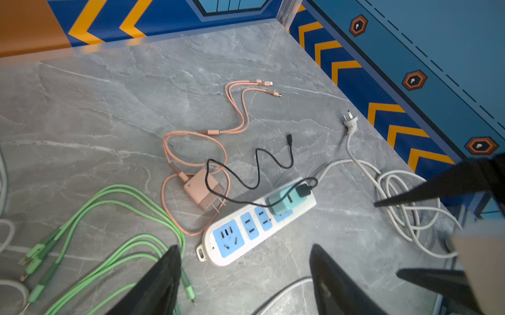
**Relative to my fingertips, how far to the side is the power strip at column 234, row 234?**
With respect to the gripper tips, the lateral displacement of the power strip is 1.8 centimetres left.

**In gripper-forward terms, how far away is the power strip from the tips?**
In the gripper's forward direction, the gap from the tips to the power strip measures 10.5 centimetres.

